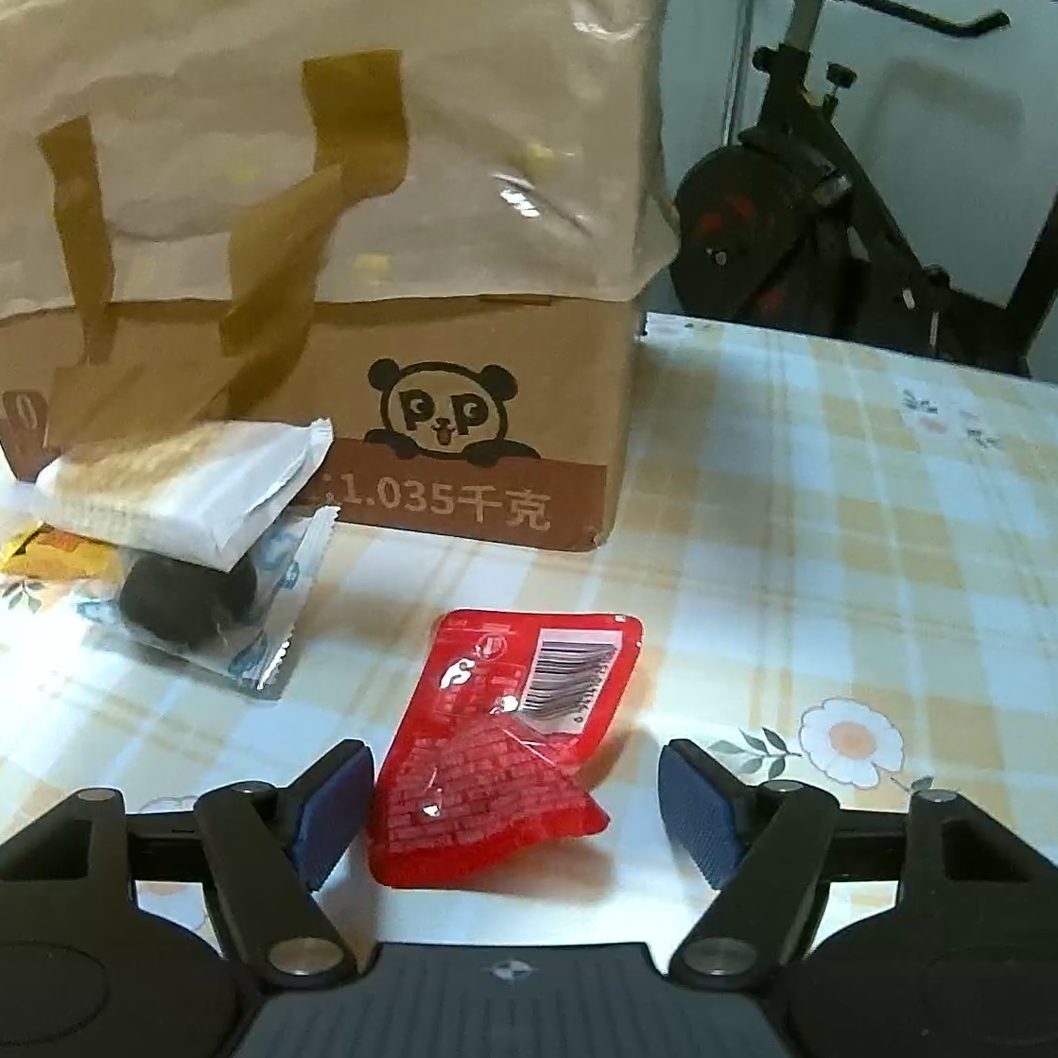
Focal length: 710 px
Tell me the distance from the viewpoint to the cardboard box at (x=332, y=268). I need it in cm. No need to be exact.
18 cm
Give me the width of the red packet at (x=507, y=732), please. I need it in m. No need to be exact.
0.04 m
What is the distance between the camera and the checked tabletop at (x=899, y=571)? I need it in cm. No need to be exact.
22 cm
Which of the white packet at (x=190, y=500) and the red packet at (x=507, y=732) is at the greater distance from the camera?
the white packet
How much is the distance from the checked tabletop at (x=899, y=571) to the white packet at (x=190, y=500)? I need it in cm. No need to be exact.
23 cm
